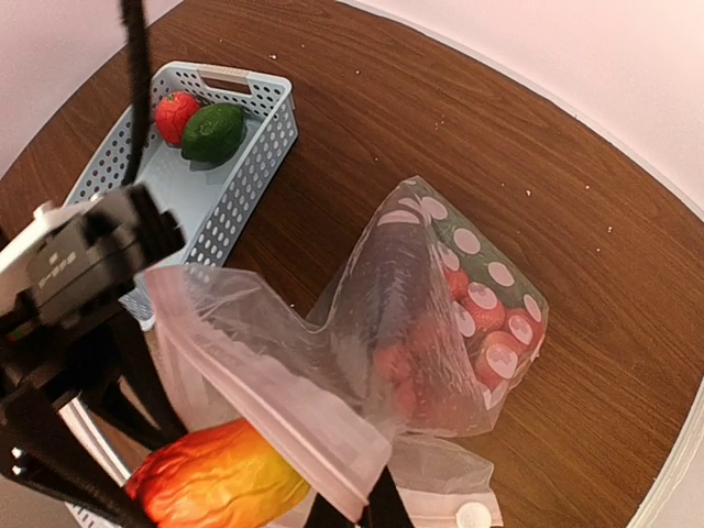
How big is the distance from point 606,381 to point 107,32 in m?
0.996

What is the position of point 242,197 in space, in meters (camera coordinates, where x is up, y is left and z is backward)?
(0.067, 0.119, -0.372)

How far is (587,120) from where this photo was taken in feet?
1.402

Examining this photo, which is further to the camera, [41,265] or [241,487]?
[241,487]

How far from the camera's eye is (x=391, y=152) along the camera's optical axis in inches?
16.66

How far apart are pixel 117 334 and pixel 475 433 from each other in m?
0.310

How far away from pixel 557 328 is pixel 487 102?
0.975 feet

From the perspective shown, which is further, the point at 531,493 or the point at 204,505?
the point at 531,493

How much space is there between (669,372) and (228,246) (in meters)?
0.524

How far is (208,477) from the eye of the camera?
0.360ft

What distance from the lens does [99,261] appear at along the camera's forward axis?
81 mm

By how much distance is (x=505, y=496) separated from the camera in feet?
0.964

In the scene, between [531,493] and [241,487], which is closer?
[241,487]

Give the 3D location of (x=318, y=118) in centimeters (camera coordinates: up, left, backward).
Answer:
(18.2, 4.9, -44.9)

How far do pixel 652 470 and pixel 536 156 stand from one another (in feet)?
1.315

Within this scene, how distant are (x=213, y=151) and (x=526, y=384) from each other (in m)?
0.424

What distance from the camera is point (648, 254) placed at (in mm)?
360

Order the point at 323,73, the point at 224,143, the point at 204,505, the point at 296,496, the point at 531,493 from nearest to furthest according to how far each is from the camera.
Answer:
the point at 204,505 < the point at 296,496 < the point at 531,493 < the point at 224,143 < the point at 323,73

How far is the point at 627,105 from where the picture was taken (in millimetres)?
374

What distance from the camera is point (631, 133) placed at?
1.311 feet

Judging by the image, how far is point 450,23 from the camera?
47.4 cm

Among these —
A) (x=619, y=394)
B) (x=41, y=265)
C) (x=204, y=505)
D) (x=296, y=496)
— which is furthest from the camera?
(x=619, y=394)

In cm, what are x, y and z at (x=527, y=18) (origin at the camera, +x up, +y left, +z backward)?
(32.0, -22.3, -38.3)
